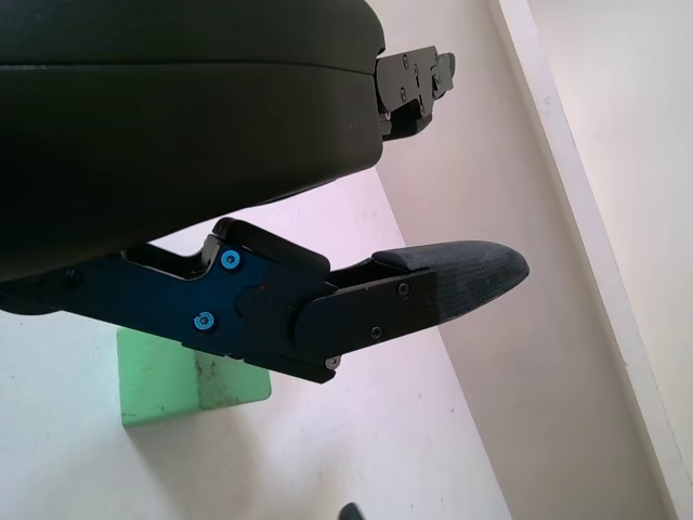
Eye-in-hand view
Q1. If I'm looking through this camera, how far away is the green block at (183, 374)?
A1. I'd say 17.0 centimetres.

Q2. If you measured straight from the point at (38, 387) to the green block at (183, 374) with a ruler, what would you get?
A2. Straight line: 5.3 centimetres.

Q3. Depth to the point at (38, 387), please.
A3. Somewhere near 16.0 centimetres.

Q4. Quick one: depth of the point at (201, 384)?
A4. Maybe 16.8 centimetres.

Q5. The point at (90, 398) is how far from the camera?
A5. 17.4 centimetres or so.

Q6. Roughly how far is the point at (57, 388) from the point at (97, 442) in the actual scene?
A6. They're about 2.7 centimetres apart.

